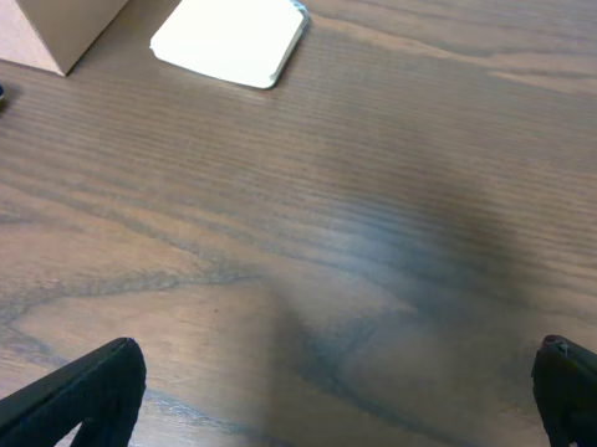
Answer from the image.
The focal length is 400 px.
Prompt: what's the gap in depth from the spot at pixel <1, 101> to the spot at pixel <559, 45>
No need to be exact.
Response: 4cm.

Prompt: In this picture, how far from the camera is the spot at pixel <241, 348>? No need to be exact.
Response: 18cm.

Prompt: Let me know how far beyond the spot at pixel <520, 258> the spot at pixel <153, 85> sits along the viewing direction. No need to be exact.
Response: 5cm.

